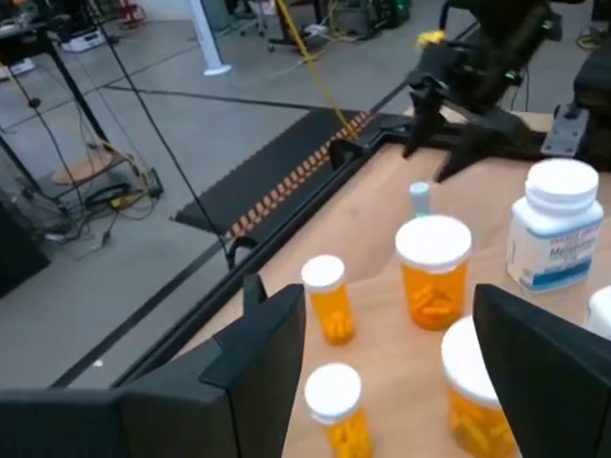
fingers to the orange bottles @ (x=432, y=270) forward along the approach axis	0.119 metres
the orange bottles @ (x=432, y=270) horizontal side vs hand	Right
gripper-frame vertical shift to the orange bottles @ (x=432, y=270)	Down: 0.046 metres
